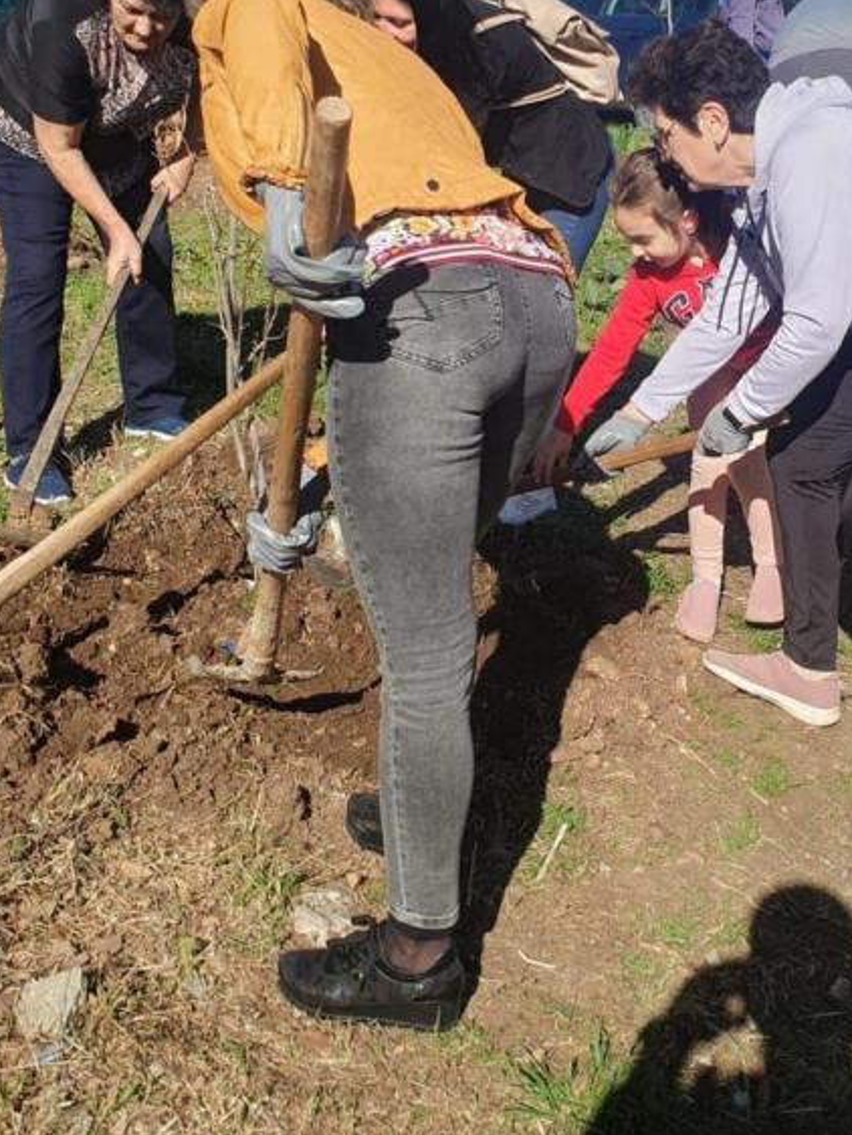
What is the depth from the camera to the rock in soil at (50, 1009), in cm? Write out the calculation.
Edge pixels: (52, 971), (52, 1042)
Actual span across the line of sight ≈ 11.5 cm
Span in pixels = 1042 - 971 = 71 px
Focal length ≈ 1410 px
Depth = focal length * actual span / span in pixels = 1410 * 11.5 / 71 = 228.4 cm
